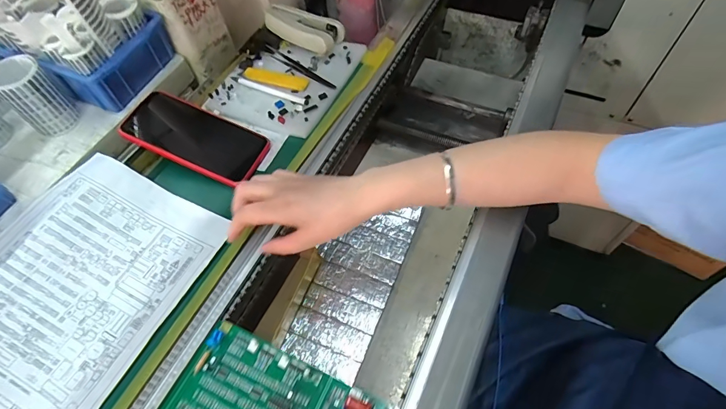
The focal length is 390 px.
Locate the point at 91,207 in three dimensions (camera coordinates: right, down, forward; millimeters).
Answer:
(-291, 4, 423)

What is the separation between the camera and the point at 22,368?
1.143 feet

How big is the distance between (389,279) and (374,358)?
0.097 m

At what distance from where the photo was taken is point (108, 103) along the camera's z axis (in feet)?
1.565

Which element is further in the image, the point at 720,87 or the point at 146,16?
the point at 720,87

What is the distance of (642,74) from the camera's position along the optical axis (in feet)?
2.238

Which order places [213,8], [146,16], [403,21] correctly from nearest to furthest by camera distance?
[146,16], [213,8], [403,21]

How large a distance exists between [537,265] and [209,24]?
30.23 inches

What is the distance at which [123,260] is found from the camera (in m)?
0.407

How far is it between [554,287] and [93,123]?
0.867m

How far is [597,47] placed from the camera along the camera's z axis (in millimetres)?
672

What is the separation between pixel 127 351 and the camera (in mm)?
358

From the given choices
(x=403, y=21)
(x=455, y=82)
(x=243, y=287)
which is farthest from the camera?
(x=455, y=82)

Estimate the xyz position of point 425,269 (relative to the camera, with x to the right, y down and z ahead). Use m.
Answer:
(0.081, 0.084, 0.512)

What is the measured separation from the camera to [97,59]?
1.459ft

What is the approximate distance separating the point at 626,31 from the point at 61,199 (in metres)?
0.824

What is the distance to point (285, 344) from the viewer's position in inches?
18.17

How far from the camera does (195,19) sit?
52.2 cm

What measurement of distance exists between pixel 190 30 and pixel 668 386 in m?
0.608

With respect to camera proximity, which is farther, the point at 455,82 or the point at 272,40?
the point at 455,82

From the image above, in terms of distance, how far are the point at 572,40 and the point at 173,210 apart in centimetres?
67.7

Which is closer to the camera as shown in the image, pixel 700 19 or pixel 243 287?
pixel 243 287

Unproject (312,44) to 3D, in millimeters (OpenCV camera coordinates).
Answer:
(-70, -222, 549)
